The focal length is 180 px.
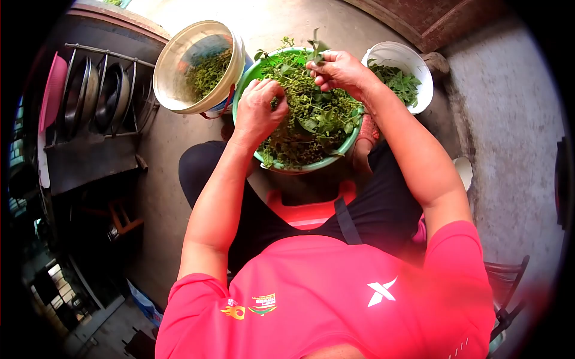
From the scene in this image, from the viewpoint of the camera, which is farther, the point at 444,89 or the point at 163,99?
the point at 444,89

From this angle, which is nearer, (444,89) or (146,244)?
(444,89)

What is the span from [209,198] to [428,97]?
2.168ft

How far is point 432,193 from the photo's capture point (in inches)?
8.46

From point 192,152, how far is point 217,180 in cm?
11.5

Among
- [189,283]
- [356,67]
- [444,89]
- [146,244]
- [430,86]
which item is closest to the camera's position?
[189,283]

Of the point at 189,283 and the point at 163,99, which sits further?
the point at 163,99

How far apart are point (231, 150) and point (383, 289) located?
307 mm

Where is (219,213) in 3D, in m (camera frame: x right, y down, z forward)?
(-0.118, 0.052, 0.291)

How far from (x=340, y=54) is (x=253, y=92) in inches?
6.54

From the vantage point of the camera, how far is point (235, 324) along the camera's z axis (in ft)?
0.502

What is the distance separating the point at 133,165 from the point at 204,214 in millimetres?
1042

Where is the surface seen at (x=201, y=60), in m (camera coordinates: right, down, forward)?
(-0.329, -0.459, 0.514)

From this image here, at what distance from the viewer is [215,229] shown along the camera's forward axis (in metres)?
0.288

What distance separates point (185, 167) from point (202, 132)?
536mm

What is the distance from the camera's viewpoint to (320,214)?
0.531 meters

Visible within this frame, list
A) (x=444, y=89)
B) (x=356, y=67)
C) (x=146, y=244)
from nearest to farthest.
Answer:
(x=356, y=67) < (x=444, y=89) < (x=146, y=244)

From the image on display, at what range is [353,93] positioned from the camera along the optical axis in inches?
10.61

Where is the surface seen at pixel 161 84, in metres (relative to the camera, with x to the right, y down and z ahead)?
(-0.417, -0.320, 0.426)

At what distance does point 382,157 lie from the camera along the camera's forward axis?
380 mm

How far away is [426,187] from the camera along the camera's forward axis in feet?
0.729

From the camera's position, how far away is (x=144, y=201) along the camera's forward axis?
0.919 meters

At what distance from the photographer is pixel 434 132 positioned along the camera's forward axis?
662 mm
